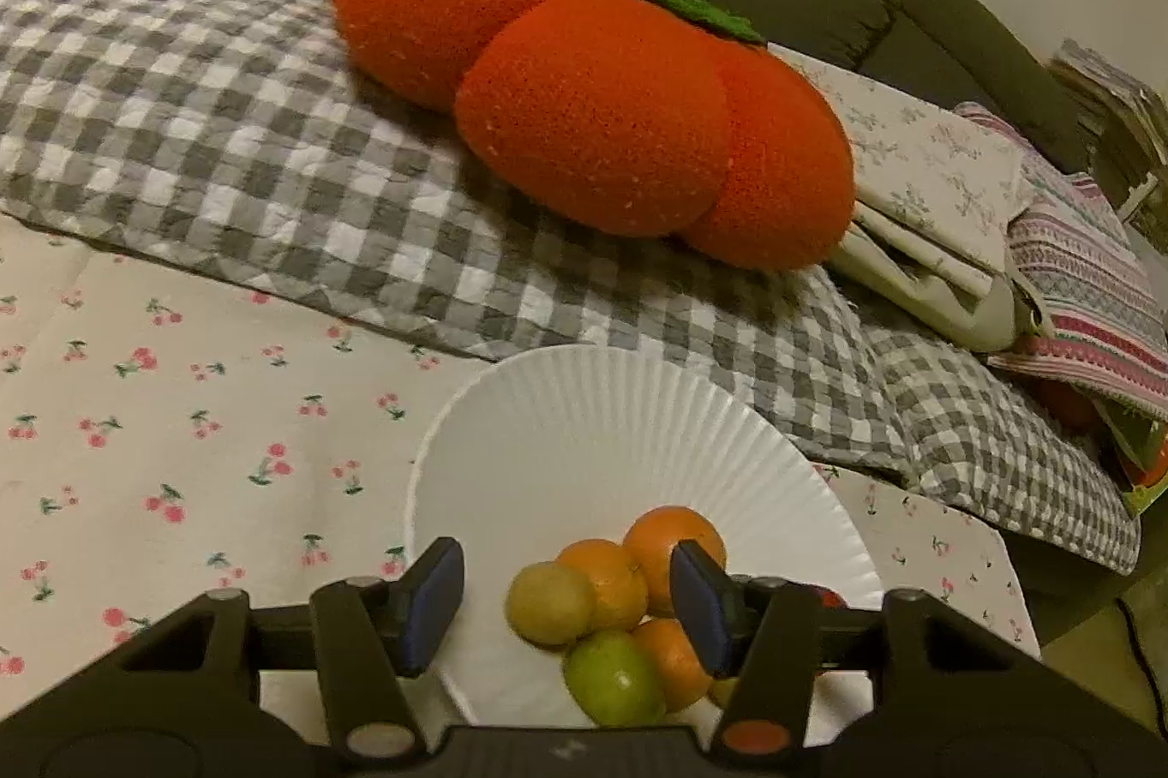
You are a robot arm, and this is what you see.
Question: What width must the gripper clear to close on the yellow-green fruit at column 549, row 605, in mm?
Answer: About 27 millimetres.

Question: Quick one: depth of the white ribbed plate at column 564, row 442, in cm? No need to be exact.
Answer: About 26 centimetres.

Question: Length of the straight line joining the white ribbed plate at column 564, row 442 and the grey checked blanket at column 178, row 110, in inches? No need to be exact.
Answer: About 9 inches.

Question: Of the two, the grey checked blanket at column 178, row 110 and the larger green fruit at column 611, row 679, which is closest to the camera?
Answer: The larger green fruit.

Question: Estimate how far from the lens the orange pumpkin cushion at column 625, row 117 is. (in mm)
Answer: About 254 millimetres.

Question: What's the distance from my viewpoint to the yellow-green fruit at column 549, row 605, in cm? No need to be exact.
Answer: About 19 centimetres.

